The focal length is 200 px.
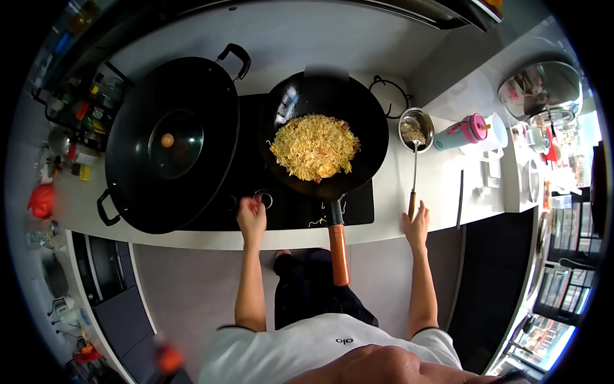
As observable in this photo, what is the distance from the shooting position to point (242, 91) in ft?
1.255

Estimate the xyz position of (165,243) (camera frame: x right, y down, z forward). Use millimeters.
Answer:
(-474, 173, 512)

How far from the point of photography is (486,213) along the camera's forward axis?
0.620m

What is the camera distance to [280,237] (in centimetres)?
54.2

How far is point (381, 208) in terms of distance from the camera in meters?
0.583

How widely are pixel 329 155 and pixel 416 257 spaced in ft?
1.166

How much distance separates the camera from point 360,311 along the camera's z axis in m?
0.527

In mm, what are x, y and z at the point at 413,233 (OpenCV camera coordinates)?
(301, 120, 493)

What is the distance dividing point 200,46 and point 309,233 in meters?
0.620

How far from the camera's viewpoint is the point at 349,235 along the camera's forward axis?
0.573 m

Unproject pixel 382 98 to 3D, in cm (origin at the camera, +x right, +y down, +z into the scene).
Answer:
(26.2, -32.2, 59.7)

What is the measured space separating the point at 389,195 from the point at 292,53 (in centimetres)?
50.1

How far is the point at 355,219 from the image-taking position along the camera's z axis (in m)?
0.574

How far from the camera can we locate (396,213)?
1.902 ft

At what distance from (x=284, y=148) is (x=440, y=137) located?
1.763ft

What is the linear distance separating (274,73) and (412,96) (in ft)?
1.619

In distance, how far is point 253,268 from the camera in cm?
42.0
